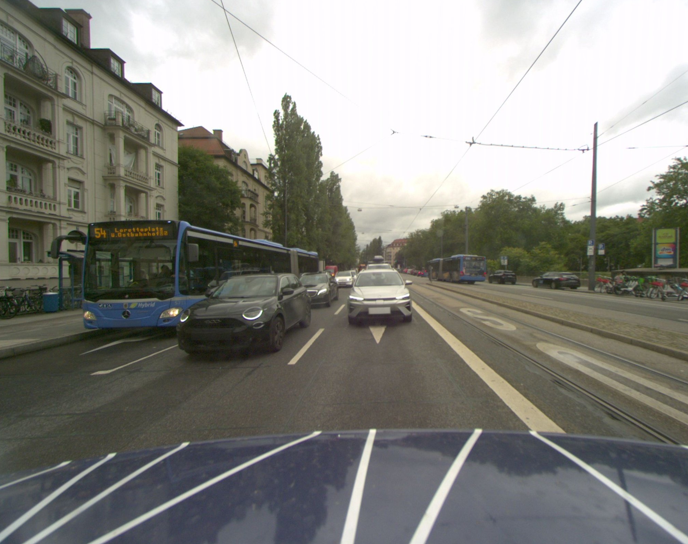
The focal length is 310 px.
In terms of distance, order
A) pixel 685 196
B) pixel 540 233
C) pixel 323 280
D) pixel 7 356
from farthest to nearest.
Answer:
pixel 540 233, pixel 685 196, pixel 323 280, pixel 7 356

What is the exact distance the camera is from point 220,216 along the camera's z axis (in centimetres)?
3568

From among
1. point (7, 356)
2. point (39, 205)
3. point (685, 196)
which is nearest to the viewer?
point (7, 356)

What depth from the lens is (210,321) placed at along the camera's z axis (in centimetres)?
548

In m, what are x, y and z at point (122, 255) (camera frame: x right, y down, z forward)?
(-5.34, -0.39, 8.21)

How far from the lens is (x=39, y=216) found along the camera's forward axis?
19.5 metres

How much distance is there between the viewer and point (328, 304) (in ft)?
42.2

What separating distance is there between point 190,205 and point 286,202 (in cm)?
1277

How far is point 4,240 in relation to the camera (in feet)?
58.9

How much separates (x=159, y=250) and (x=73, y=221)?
809 inches

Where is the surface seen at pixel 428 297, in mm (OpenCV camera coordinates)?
(4457, 1347, 15825)

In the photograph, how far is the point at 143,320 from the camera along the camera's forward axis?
25.7ft

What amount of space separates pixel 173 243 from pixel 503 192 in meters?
70.3

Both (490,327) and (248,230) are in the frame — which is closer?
(490,327)

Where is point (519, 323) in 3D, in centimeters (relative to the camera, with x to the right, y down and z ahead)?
(506, 147, 847)

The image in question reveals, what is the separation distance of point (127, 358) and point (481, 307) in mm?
11037

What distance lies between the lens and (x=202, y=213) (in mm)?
35048

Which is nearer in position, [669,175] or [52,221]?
[52,221]

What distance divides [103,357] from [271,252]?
7.81 metres

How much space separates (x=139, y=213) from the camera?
28557mm

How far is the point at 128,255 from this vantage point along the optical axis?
8208mm

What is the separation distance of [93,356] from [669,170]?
61634 mm

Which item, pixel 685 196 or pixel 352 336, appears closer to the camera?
pixel 352 336
